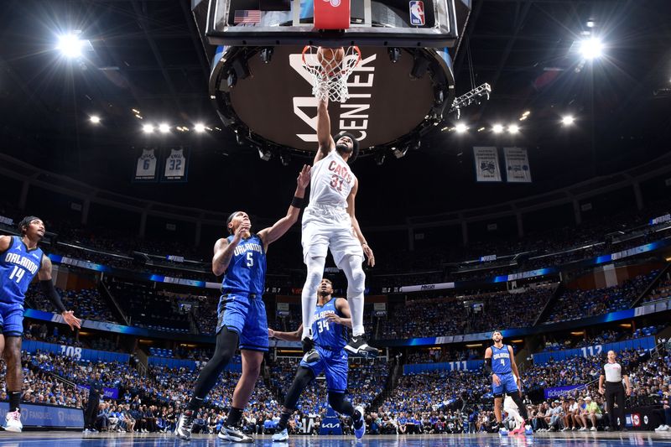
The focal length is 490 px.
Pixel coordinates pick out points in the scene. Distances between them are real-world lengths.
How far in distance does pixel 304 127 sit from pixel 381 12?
18.3ft

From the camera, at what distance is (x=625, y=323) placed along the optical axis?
98.9ft

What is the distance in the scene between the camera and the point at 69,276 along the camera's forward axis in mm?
33125

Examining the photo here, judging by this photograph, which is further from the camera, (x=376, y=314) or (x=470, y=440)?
(x=376, y=314)

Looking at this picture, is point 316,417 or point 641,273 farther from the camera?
point 641,273

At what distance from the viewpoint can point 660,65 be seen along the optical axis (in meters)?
20.5

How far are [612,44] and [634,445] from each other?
20.0 metres

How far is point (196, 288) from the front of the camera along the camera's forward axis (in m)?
37.6

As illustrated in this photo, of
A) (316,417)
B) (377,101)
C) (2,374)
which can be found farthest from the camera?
(316,417)

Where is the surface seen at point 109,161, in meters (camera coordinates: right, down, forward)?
(-14.41, -3.96, 30.92)

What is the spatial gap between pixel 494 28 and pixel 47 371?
2318 cm

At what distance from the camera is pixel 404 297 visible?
38.7 metres

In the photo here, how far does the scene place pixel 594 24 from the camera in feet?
58.7

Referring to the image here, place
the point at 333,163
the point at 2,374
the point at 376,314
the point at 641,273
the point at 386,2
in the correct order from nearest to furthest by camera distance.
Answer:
the point at 333,163
the point at 386,2
the point at 2,374
the point at 641,273
the point at 376,314

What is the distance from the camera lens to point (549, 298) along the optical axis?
3234cm

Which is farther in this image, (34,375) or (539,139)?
(539,139)

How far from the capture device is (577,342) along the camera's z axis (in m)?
31.6

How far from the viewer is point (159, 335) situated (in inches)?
1219

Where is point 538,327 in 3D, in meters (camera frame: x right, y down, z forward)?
(12.33, 6.33, 29.52)

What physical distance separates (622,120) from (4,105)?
31584 millimetres

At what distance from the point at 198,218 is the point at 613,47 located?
98.8 ft

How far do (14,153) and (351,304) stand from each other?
31.0 metres

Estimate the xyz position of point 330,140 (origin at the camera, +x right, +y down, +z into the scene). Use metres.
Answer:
(-0.06, -0.90, 5.27)
